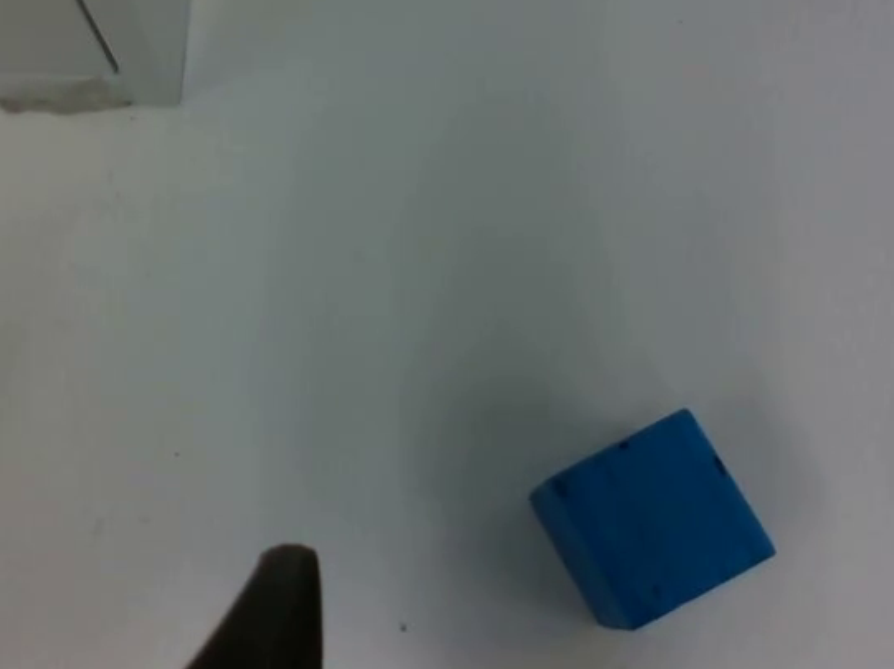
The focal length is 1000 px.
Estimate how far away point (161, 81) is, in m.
0.376
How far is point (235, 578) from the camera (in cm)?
35.0
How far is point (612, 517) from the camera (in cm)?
30.2
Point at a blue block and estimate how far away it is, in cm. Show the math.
Pixel: (653, 521)
Endpoints: (566, 568), (733, 477)
Apparent span = √((733 − 566)² + (568 − 477)²) = 190 px
True span ≈ 6.2 cm
Distance = focal length × true span ÷ apparent span = 1000 × 6.2 ÷ 190 = 32.6 cm
